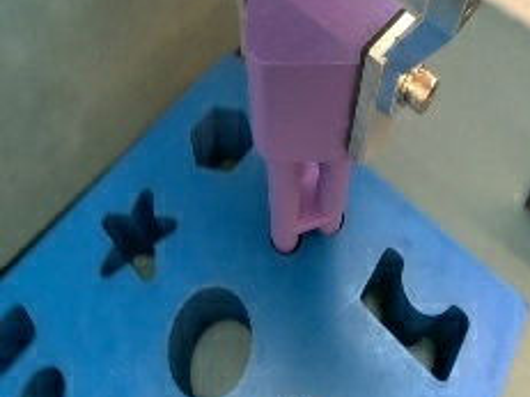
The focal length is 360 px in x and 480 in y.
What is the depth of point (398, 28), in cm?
11.5
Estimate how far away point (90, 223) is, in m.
0.213
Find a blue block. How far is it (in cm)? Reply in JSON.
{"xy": [86, 356], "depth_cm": 18.0}
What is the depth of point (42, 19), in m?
0.257
